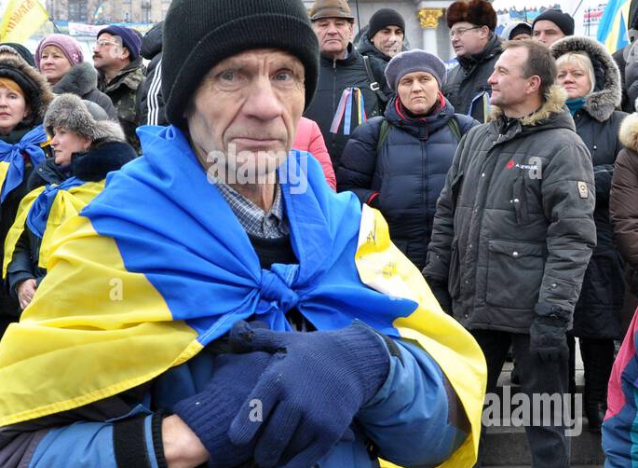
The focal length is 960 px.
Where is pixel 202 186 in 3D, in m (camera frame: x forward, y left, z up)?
(1.70, 0.21, 0.08)

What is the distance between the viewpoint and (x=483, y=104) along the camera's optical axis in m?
6.95

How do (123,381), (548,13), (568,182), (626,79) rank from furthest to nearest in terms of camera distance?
(548,13), (626,79), (568,182), (123,381)

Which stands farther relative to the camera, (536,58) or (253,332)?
(536,58)

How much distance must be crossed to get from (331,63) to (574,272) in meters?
3.07

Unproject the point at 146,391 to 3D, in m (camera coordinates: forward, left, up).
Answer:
(1.64, 0.30, -0.27)

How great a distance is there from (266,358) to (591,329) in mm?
3996

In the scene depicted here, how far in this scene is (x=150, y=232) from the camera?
166 centimetres

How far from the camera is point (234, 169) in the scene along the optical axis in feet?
5.66

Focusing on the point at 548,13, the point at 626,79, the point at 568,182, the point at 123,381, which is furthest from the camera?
the point at 548,13

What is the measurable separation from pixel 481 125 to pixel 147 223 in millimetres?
3689

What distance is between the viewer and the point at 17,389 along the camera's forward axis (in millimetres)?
1572

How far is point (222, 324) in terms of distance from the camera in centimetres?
160

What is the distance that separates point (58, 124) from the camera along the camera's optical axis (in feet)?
15.8

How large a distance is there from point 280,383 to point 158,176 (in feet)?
1.53

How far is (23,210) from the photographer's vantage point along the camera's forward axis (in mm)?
5005

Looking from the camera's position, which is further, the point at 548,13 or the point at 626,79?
the point at 548,13

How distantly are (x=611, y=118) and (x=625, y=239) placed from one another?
98 cm

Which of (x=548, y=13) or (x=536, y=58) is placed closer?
(x=536, y=58)

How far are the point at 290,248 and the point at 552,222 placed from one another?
9.91ft

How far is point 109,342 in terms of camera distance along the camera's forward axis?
157 cm

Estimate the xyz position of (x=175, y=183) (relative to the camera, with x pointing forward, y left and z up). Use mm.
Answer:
(1691, 254, 90)

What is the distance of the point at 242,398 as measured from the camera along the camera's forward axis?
153cm
